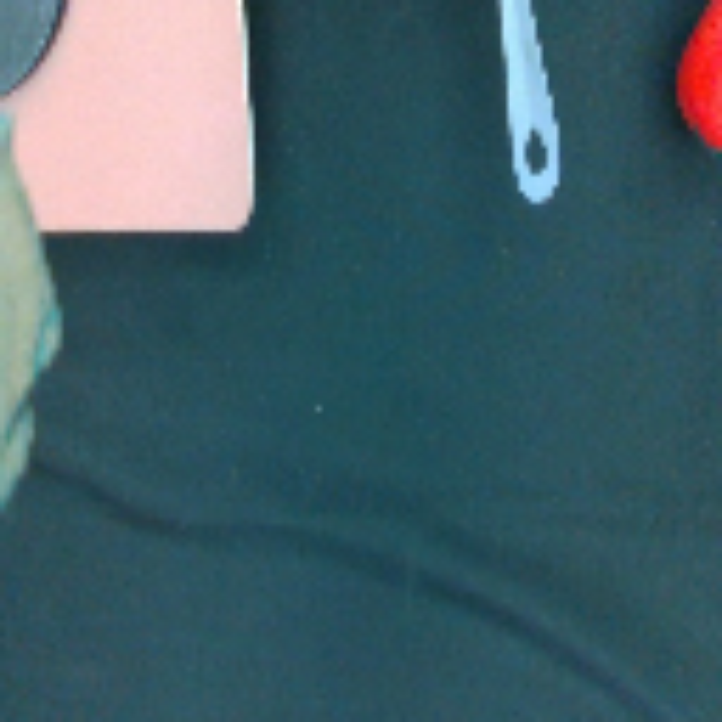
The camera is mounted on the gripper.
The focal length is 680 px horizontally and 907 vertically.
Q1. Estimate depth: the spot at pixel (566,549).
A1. 36.5 cm

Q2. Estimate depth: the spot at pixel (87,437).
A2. 33.4 cm

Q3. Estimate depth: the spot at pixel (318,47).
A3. 28.5 cm

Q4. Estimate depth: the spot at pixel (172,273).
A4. 31.2 cm

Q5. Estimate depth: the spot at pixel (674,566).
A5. 37.1 cm

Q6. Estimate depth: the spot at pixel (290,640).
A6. 37.6 cm

